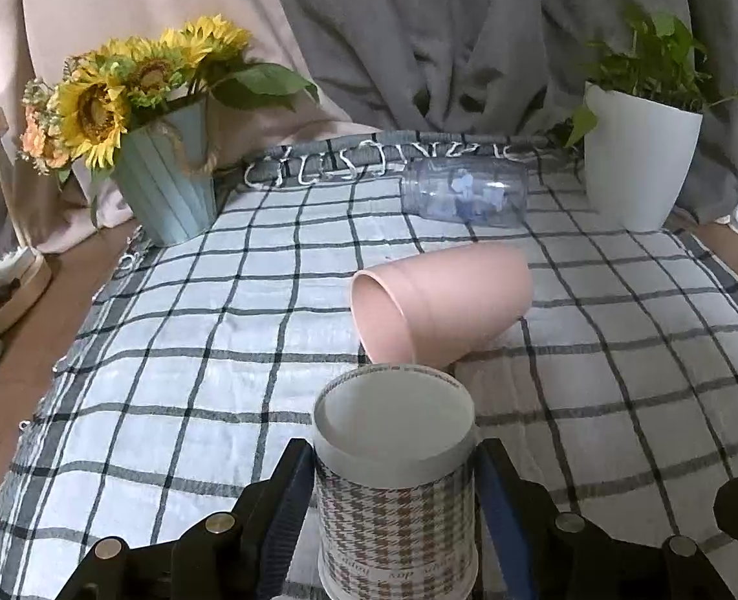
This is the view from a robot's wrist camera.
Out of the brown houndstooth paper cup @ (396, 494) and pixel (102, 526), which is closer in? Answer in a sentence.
In this photo, of the brown houndstooth paper cup @ (396, 494) and pixel (102, 526), the one closer to the camera is the brown houndstooth paper cup @ (396, 494).
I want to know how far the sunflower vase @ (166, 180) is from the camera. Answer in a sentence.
From the look of it, the sunflower vase @ (166, 180) is 39 centimeters from the camera.
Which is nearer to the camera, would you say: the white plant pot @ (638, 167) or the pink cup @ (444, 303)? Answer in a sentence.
Comparing the white plant pot @ (638, 167) and the pink cup @ (444, 303), the smaller distance from the camera belongs to the pink cup.
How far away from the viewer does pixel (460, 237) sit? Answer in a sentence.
Seen from the camera, pixel (460, 237) lies at a depth of 38 centimeters.
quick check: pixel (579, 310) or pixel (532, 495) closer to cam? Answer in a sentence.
Between pixel (532, 495) and pixel (579, 310), the nearer to the camera turns out to be pixel (532, 495).
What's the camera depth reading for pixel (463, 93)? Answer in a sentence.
Pixel (463, 93) appears at a camera distance of 49 centimeters.
